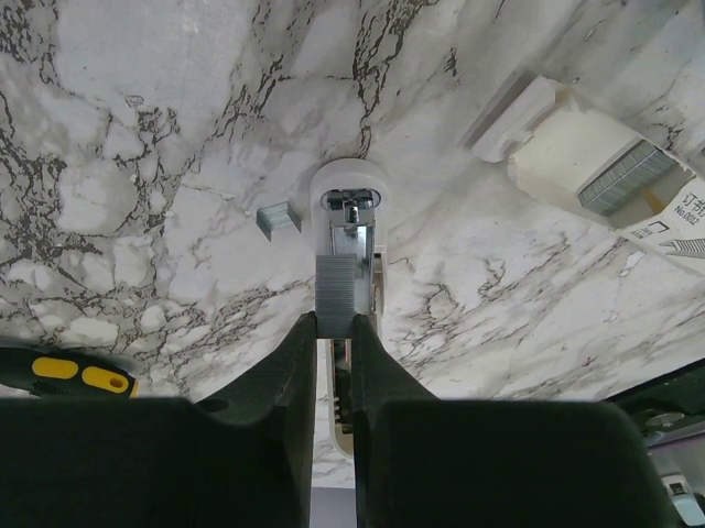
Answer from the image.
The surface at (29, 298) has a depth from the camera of 18.7 cm.
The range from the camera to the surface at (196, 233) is 16.2 cm.
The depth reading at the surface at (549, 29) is 11.2 cm.
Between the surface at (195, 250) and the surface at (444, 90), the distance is 10.9 cm.
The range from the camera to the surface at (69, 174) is 13.7 cm.
